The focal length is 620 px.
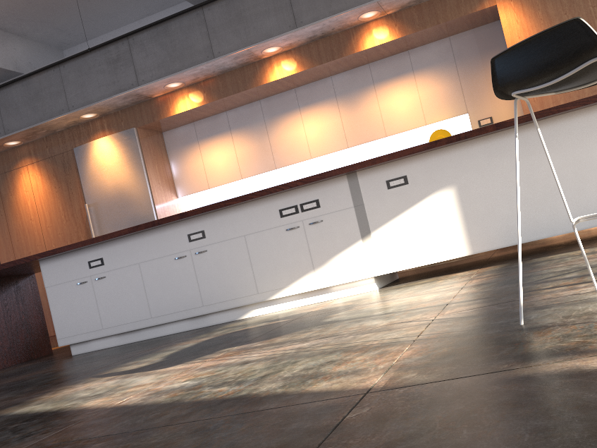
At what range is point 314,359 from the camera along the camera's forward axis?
7.23 ft

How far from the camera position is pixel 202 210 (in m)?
5.09

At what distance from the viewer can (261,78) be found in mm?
7298

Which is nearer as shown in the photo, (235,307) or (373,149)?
(235,307)

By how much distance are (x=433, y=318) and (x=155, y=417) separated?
3.80 ft

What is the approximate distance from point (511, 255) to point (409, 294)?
64.0 inches

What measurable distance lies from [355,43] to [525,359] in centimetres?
591

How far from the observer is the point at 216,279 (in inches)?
205

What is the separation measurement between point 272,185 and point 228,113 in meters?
1.06

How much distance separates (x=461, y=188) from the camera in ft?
14.6

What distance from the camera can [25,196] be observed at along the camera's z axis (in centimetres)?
860

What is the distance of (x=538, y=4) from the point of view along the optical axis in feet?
20.2

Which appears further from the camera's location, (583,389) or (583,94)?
(583,94)

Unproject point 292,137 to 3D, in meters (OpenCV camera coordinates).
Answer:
(-0.08, -1.07, 7.77)

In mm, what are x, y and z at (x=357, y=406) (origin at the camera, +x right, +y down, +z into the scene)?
(133, 413, 1404)

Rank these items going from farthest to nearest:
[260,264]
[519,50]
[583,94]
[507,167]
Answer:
1. [583,94]
2. [260,264]
3. [507,167]
4. [519,50]

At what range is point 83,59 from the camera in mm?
7589

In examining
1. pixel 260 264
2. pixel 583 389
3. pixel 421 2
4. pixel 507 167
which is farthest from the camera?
pixel 421 2

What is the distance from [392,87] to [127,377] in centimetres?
519

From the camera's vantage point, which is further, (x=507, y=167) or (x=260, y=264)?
(x=260, y=264)

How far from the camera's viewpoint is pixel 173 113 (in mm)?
7737

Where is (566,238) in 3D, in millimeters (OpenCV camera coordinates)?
(2377, 124, 5393)

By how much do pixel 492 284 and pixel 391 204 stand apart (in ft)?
5.14
